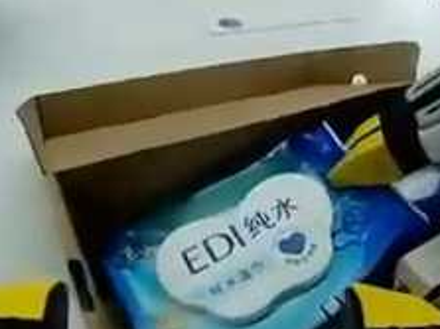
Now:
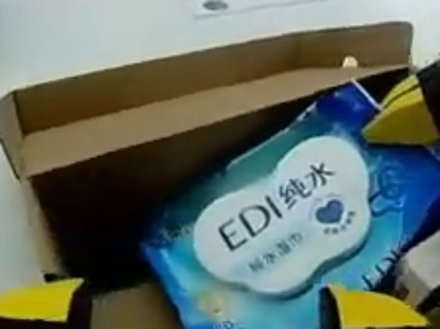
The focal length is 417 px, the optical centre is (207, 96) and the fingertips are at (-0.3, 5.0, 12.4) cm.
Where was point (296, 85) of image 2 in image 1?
[310, 99]
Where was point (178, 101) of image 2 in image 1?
[196, 111]
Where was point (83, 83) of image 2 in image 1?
[105, 91]
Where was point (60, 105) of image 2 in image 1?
[80, 112]
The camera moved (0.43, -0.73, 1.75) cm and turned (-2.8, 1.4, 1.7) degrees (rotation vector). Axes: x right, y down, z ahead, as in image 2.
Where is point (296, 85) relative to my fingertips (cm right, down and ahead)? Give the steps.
Match in image 1: (310, 99)
Lens distortion: small
Corrected for the turn = (310, 99) rotated by (2.8, -1.4, -1.7) degrees = (299, 76)
Disparity in y = 76 − 85 = -9 px, too small to triangulate
Depth ≈ 31.6 cm
Right of the camera ≈ 6.9 cm
Down from the camera ≈ -0.8 cm
From the fingertips = (right, down, depth) − fingertips = (6.9, -0.8, 31.6) − (-0.3, 5.0, 12.4) = (7.2, -5.8, 19.2) cm
Between the fingers? no
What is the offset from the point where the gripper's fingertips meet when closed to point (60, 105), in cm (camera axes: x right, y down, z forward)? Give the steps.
Match in image 1: (80, 112)
Lens distortion: small
Corrected for the turn = (80, 112) rotated by (2.8, -1.4, -1.7) degrees = (69, 96)
Disparity in x = 69 − 60 = 9 px, too small to triangulate
Depth ≈ 34.4 cm
Right of the camera ≈ -12.7 cm
Down from the camera ≈ 0.8 cm
From the fingertips = (right, down, depth) − fingertips = (-12.7, 0.8, 34.4) − (-0.3, 5.0, 12.4) = (-12.4, -4.2, 22.0) cm
Between the fingers? no
